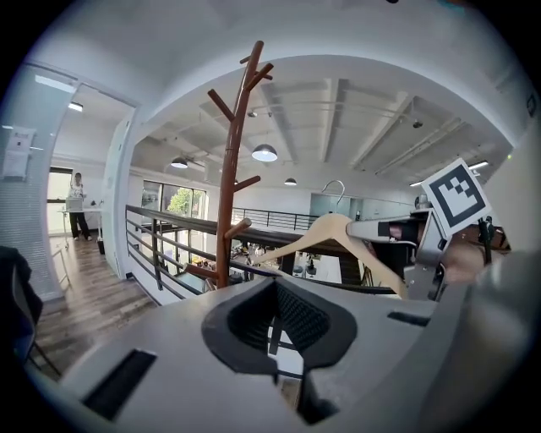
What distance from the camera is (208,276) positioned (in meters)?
0.277

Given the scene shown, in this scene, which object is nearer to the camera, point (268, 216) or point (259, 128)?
point (259, 128)

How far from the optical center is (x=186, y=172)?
4.676 m

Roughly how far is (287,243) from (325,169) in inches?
238.31

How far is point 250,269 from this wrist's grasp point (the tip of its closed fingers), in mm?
682

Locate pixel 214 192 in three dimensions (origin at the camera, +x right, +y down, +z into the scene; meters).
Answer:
(-3.041, -1.244, 6.449)

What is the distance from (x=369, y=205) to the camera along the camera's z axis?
17.827 feet

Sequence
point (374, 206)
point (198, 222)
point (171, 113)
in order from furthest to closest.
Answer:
point (374, 206)
point (171, 113)
point (198, 222)

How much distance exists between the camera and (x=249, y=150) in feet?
15.732

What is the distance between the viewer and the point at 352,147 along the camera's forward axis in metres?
4.070

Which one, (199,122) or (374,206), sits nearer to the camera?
(199,122)

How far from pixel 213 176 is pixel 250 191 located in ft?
8.083

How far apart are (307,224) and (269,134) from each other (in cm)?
429.9

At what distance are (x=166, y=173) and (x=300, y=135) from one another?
5.128m

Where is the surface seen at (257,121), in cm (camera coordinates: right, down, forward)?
(-39.7, -274.1, 320.6)

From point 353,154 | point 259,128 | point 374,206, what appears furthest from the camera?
point 374,206

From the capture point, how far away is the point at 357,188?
531.6 cm

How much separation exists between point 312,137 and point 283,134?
105.9cm

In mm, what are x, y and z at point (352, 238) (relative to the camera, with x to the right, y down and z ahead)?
(136, 37, 189)

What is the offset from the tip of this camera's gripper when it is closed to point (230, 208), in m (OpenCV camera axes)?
(-0.102, -0.070, 0.176)

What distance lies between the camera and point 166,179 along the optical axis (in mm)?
4130

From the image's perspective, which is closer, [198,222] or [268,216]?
[198,222]

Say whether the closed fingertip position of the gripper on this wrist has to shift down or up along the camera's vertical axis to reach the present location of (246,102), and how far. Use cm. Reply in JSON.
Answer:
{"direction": "up", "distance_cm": 35.4}

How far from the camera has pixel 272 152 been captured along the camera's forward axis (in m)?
2.343

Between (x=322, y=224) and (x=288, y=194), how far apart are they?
20.138ft

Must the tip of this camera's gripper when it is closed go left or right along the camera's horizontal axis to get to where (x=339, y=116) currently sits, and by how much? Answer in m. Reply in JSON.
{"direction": "right", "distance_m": 1.871}

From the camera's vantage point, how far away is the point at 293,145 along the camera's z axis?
4.663 meters
